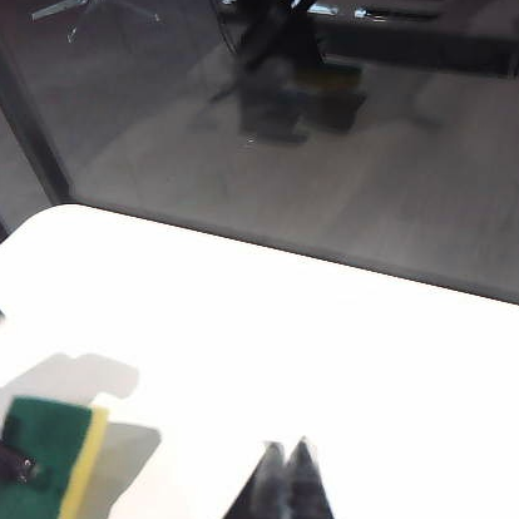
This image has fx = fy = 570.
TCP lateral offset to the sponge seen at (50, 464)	208 millimetres to the left
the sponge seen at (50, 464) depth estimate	414 millimetres
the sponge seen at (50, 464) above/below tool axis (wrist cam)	284 millimetres down
